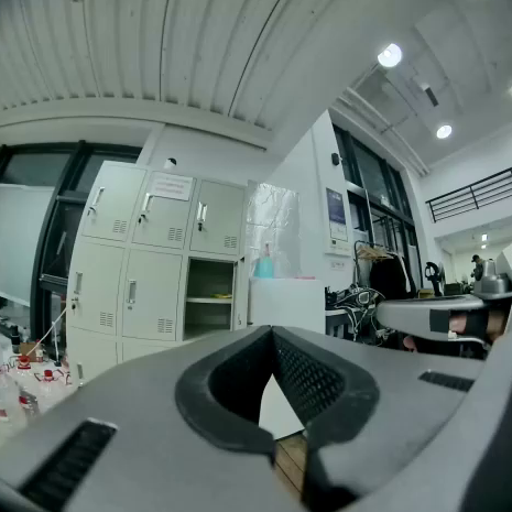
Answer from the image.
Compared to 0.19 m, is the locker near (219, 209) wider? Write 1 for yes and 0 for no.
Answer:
1
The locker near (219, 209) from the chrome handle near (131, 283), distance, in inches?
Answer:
Around 25.8 in.
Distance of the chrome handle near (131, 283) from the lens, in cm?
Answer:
Somewhere near 70.3 cm.
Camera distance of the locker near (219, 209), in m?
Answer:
It's about 1.000 m away.
